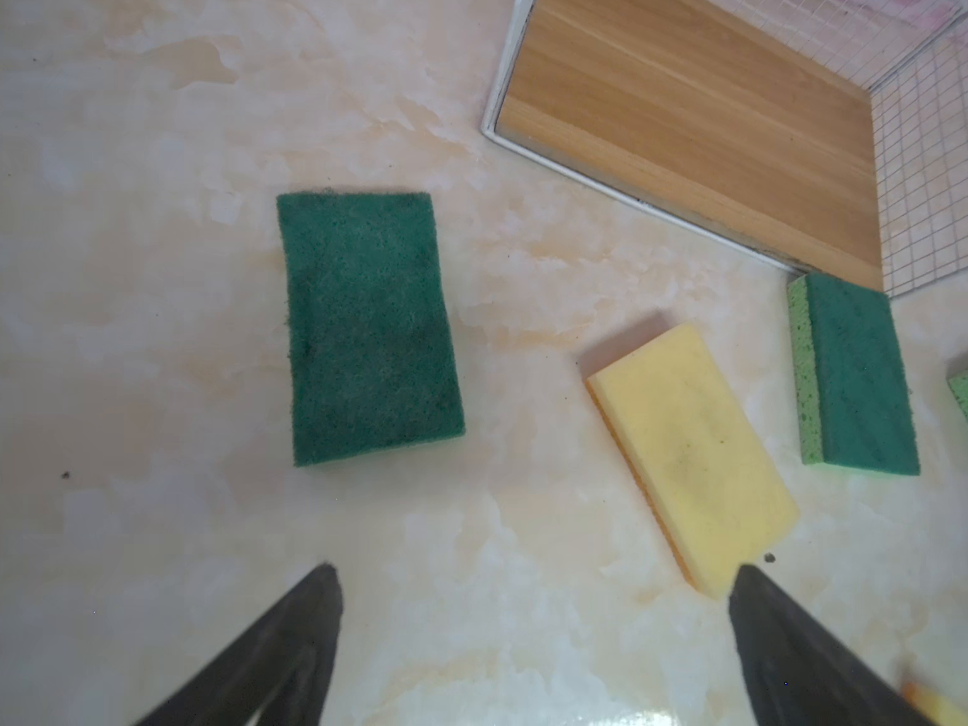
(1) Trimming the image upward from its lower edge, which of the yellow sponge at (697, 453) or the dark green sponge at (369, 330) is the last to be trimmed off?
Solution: the dark green sponge
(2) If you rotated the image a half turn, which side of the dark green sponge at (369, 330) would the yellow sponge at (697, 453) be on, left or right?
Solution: left
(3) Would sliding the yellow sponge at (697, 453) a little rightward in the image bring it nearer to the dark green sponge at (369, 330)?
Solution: no
